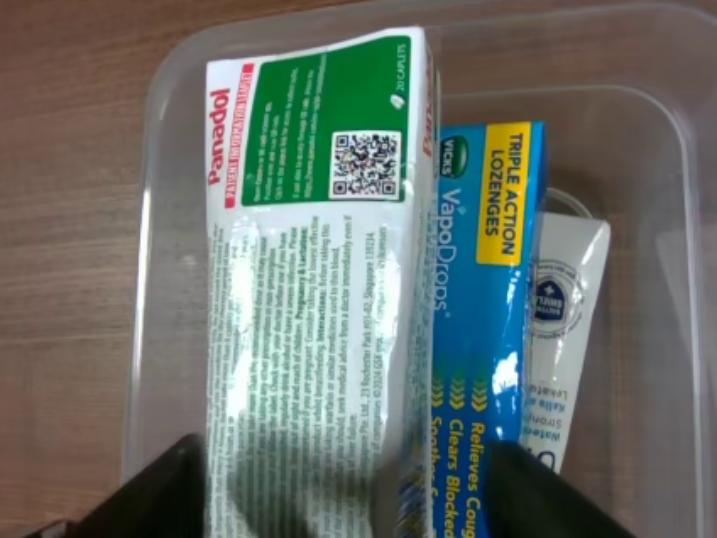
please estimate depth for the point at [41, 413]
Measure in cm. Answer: Estimated at 25 centimetres.
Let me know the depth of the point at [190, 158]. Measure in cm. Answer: Somewhere near 14 centimetres.
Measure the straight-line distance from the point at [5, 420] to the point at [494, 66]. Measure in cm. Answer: Around 27 centimetres, point to point.
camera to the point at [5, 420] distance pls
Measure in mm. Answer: Looks like 258 millimetres.
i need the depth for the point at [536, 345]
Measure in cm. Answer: 15 centimetres or so.
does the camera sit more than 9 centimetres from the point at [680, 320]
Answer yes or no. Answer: yes
